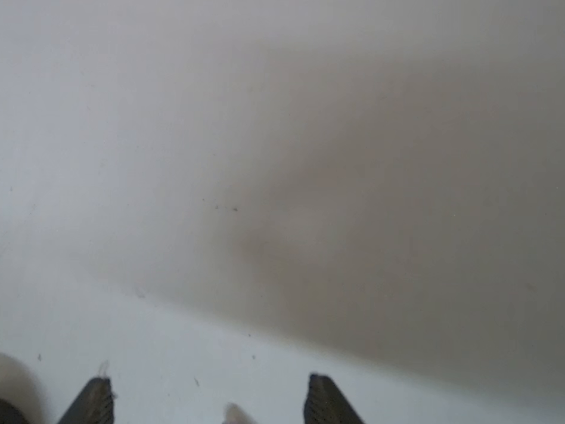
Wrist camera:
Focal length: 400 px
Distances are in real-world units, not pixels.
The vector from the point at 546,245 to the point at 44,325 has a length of 18.2 centimeters.
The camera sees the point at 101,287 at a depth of 15.3 centimeters.
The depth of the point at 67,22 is 16.3 centimeters.
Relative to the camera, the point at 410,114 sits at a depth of 15.4 centimeters.
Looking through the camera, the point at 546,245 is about 14.9 centimeters away.
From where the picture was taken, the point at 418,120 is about 15.4 centimeters away.
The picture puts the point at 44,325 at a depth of 15.3 centimeters.
